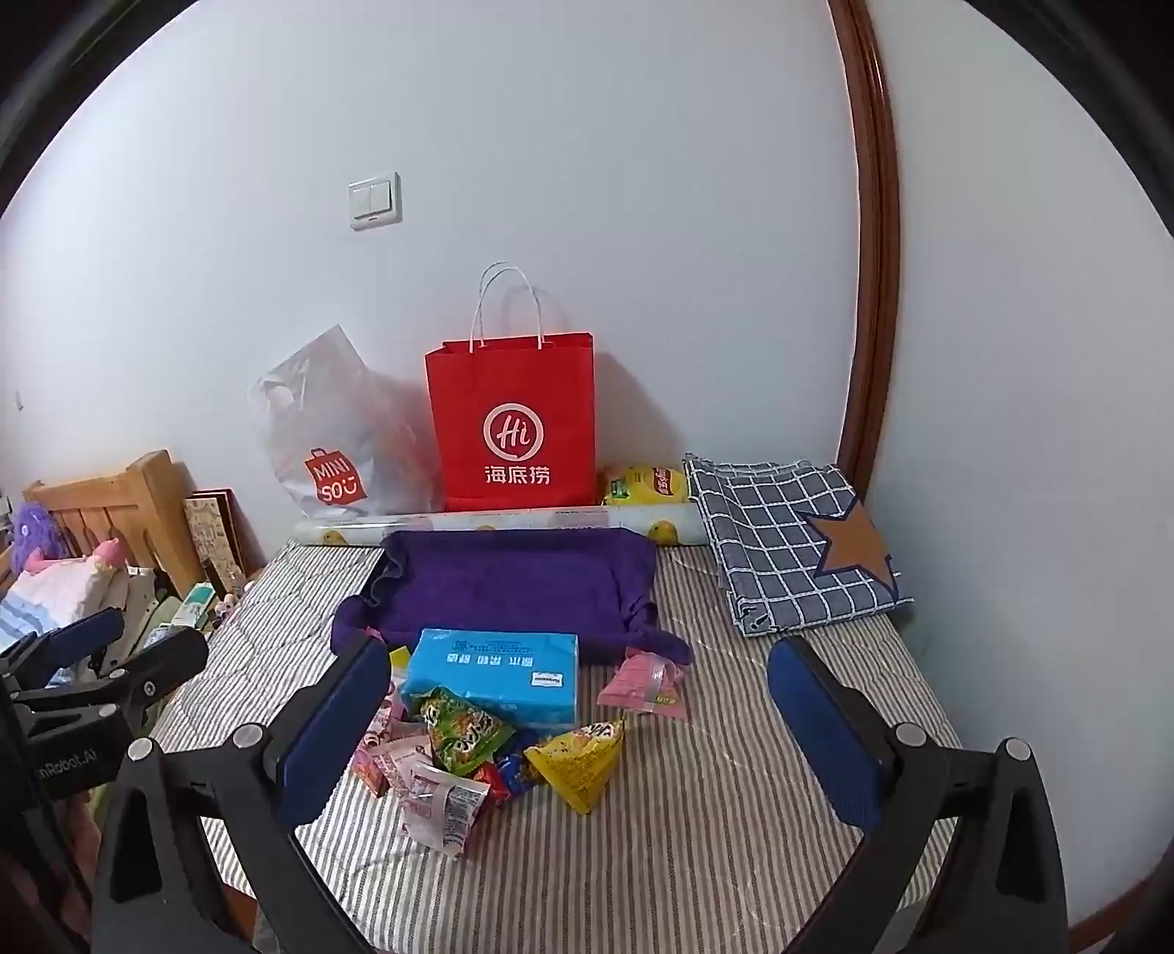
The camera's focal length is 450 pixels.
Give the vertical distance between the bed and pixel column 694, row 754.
0.0 inches
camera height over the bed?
14.3 inches
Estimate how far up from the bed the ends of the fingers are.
10.6 inches
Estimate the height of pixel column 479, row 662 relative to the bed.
2.4 inches
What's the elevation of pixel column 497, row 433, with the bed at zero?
6.2 inches
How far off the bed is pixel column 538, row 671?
2.4 inches
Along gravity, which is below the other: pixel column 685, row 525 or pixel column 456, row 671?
pixel column 685, row 525
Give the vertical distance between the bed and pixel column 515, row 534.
1.4 inches
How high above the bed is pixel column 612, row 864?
0.0 inches
